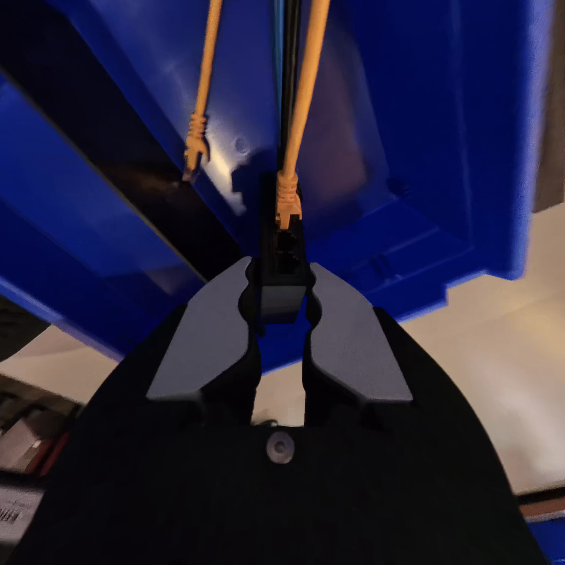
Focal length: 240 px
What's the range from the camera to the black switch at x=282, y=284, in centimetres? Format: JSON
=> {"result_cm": 11.4}
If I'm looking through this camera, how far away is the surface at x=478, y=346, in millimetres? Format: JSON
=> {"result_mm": 355}
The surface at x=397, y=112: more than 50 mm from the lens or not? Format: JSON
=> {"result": true}
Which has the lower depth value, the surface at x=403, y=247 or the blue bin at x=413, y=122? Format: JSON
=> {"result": "blue bin at x=413, y=122"}
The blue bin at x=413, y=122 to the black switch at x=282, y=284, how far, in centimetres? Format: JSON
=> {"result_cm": 11.1}
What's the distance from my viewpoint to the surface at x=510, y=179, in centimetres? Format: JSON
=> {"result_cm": 9.1}
